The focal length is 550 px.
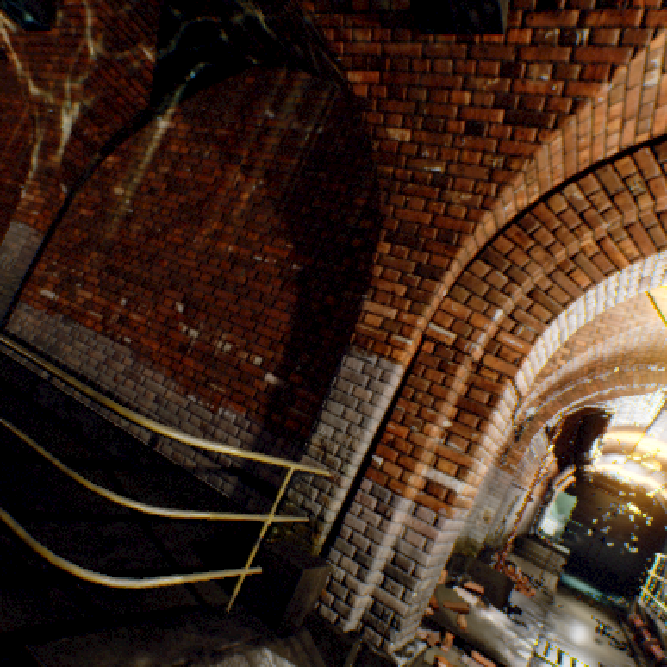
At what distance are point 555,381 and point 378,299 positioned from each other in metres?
5.77

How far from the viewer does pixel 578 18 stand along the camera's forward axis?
3.45m

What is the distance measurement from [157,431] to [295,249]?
292 centimetres

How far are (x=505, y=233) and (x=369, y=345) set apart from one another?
1266mm

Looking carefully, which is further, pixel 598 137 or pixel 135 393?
pixel 135 393

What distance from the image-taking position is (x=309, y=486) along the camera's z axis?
4.16 meters

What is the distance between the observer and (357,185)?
5.05 metres

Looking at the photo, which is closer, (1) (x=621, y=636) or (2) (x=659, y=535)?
(1) (x=621, y=636)

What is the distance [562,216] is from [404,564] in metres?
2.70

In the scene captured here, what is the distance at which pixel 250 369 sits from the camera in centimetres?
488

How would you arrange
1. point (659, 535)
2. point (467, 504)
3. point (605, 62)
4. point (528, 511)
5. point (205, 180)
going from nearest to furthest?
point (605, 62) < point (467, 504) < point (205, 180) < point (528, 511) < point (659, 535)

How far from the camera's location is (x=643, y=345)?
8.53m

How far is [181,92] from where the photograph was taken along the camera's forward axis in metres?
6.36

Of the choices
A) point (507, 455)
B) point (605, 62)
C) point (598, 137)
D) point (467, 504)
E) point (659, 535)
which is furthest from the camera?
point (659, 535)

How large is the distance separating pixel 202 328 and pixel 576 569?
29.3 m

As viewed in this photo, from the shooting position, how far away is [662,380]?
9.67 meters

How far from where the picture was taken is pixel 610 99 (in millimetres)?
3680

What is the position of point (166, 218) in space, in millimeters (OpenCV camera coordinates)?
(-1859, -1263, 5847)

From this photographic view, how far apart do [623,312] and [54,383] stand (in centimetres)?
705

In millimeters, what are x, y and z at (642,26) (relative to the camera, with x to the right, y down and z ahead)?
(1627, -1661, 3335)

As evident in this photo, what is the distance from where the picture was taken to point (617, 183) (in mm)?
4121

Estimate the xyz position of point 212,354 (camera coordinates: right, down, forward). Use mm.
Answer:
(-1167, 196, 5079)

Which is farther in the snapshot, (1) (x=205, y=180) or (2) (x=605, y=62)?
(1) (x=205, y=180)
